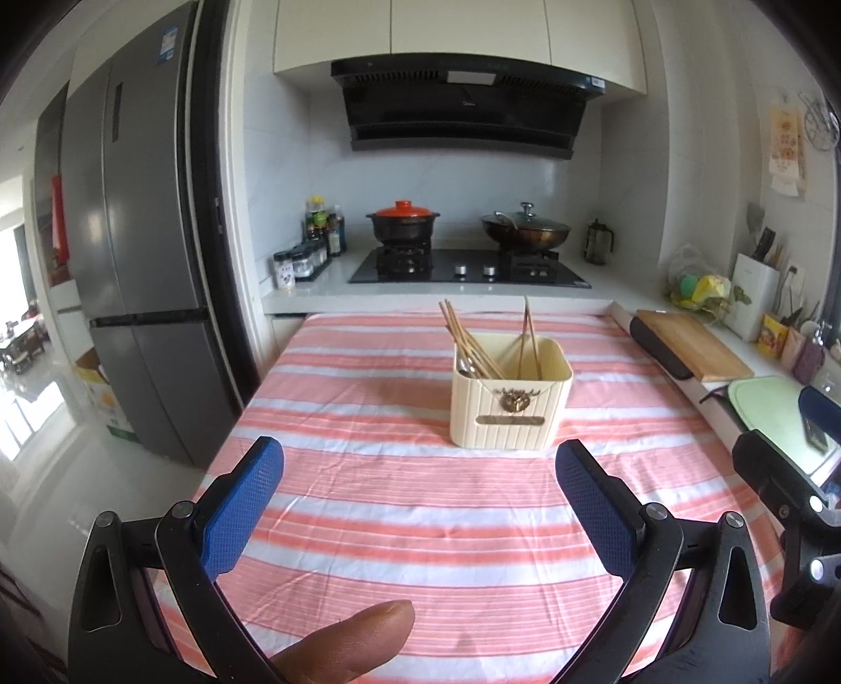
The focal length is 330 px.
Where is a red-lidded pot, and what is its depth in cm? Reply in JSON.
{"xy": [401, 224], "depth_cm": 97.4}
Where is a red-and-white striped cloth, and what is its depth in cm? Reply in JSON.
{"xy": [378, 511], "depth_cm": 35.6}
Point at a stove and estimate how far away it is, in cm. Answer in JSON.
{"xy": [407, 262], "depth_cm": 103.0}
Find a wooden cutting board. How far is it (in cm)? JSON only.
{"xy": [673, 331], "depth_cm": 60.3}
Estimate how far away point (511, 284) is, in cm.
90.8
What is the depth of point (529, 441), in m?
0.430
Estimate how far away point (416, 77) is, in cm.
78.5
